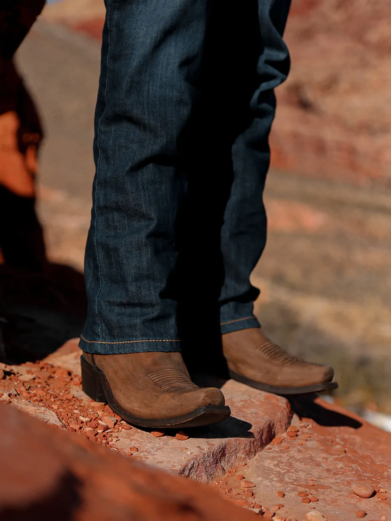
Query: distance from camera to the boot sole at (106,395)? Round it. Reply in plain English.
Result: It's roughly 146 cm from the lens.
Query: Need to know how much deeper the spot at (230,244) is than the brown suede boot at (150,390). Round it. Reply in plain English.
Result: 27 cm behind.
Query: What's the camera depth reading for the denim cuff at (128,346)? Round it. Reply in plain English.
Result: 144 cm or so.
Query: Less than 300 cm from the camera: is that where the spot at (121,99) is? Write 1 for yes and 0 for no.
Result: 1
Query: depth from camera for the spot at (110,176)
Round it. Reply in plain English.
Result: I'd estimate 143 cm.
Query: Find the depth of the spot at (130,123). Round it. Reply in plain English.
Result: Around 142 cm.
